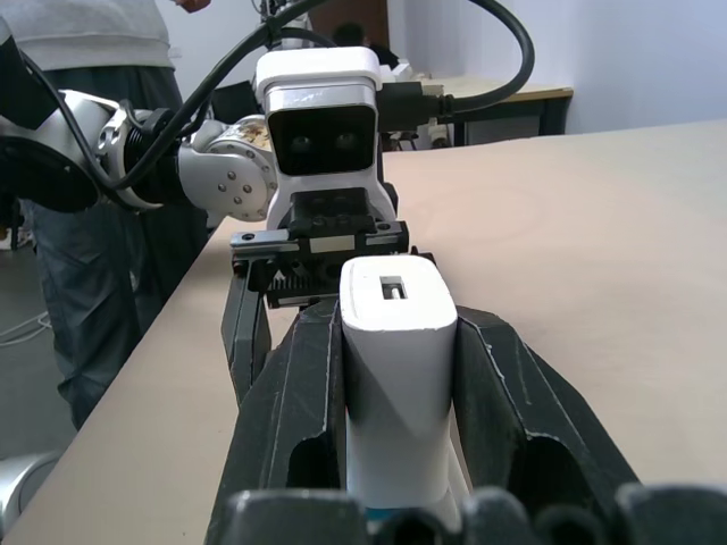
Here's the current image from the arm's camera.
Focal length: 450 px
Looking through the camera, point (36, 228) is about 76.3 cm away.
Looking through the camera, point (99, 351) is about 82.8 cm away.
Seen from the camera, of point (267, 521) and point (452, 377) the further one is point (452, 377).
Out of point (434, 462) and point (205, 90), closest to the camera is point (434, 462).
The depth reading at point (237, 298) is 16.9 cm.
